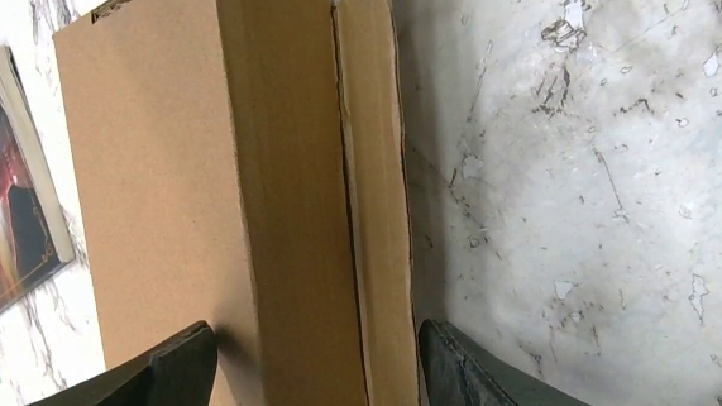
Operator: If you stood beside the camera facing the same way as the lens, which side is the box at pixel <230, 94> on, left or right?
Robot: left
Operator: In an upside-down mirrored copy of this picture, flipped only top to bottom, which half holds the part of the box at pixel <230, 94>: right or left?
Robot: left
Operator: Would the test x > width / 2 evaluate to true for the dark book at pixel <0, 223>?
Robot: no
Operator: Suppose the picture is shown in a mirror. Does the dark book at pixel <0, 223> then appear on the left?
Robot: no
